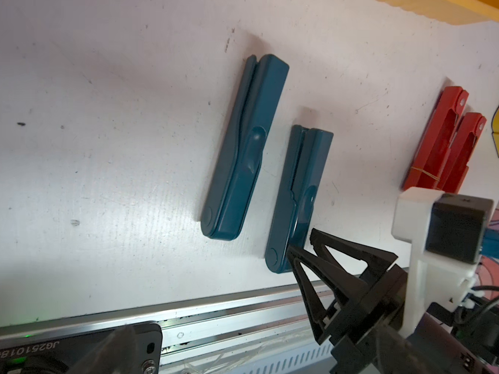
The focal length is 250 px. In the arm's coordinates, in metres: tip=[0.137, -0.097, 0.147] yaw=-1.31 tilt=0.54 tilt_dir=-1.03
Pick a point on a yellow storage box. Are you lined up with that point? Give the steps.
Yellow storage box: at (455, 3)
Where the gripper would land: (169, 216)
Offset right in the image ≈ 0.223 m
Offset up in the image ≈ 0.155 m
Image right, in the arm's axes = (cos(yaw), sin(yaw)) = (cos(-1.31), sin(-1.31)) = (0.258, -0.966)
Image up, in the arm's axes = (-sin(yaw), cos(yaw)) = (0.966, 0.258)
Move = offset right · image right + offset up · image up = 0.223 · (0.258, -0.966) + 0.155 · (0.966, 0.258) = (0.207, -0.175) m
New position = tip + move = (0.137, -0.097) + (0.207, -0.175) = (0.344, -0.272) m
Length of the move = √(0.207² + (-0.175)²) = 0.271 m
Lined up (within 0.02 m)? 0.271 ≥ 0.02, so no
